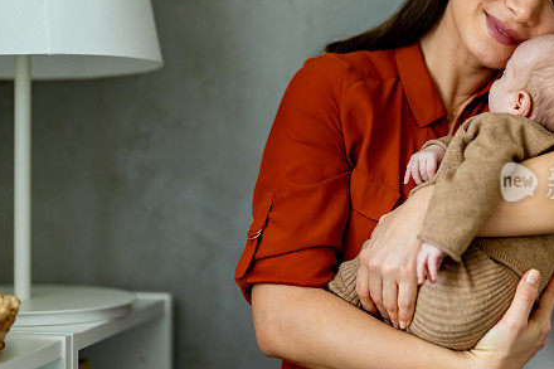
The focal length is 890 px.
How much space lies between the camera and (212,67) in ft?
6.41

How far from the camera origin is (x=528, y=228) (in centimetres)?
122

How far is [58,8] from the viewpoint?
1486 mm

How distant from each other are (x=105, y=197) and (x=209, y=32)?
1.44 feet

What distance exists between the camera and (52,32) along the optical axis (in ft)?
4.84

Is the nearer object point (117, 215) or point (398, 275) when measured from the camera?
point (398, 275)

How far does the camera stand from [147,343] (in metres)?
1.93

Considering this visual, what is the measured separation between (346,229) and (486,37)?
1.26 ft

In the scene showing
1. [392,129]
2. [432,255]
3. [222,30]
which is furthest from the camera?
[222,30]

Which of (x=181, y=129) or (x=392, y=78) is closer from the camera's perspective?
(x=392, y=78)

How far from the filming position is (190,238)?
6.47 feet

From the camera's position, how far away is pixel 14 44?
4.80ft

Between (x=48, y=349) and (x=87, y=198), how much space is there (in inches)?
26.4

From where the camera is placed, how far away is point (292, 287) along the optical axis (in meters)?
1.32

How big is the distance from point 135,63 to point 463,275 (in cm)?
83

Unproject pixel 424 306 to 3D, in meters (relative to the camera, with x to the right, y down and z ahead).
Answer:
(0.21, 0.17, 1.24)

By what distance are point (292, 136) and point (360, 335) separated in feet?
1.07

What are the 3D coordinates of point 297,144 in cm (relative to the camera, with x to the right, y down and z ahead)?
(3, -6, 137)

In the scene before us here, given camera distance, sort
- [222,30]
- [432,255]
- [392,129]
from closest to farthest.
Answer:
1. [432,255]
2. [392,129]
3. [222,30]

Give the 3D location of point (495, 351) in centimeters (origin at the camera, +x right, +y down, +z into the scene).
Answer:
(30, 23, 120)

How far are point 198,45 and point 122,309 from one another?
0.63 m

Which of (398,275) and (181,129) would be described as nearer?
(398,275)

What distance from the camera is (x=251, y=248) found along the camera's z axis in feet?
4.46
